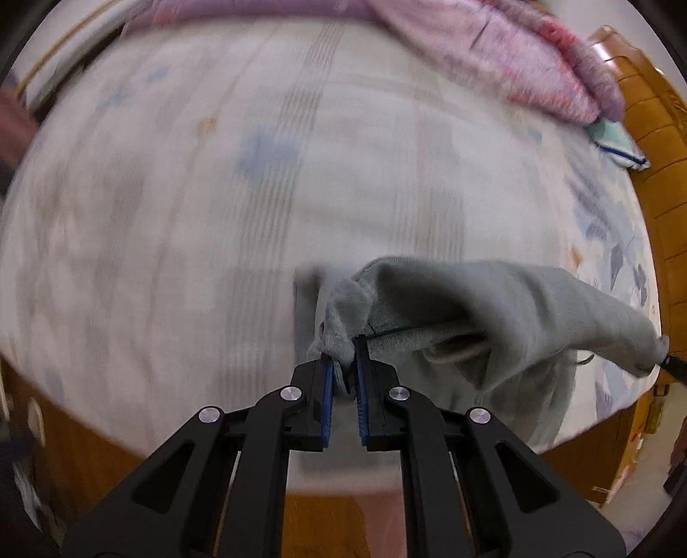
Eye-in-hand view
Identify the one closer to the camera: point x=208, y=342 or point x=254, y=95. -> point x=208, y=342
Between point x=507, y=194 and point x=310, y=273, which is further from where the shot was taken? -> point x=507, y=194
what is distance of point x=201, y=131 to the camera -> about 29.6 cm
What depth would a depth sensor at the camera report for point x=157, y=369? -> about 22.7 cm
distance from camera to point x=521, y=150? -> about 37.5 cm
Calculate the distance from point x=201, y=131 to point x=507, y=194. -> about 47.8 cm
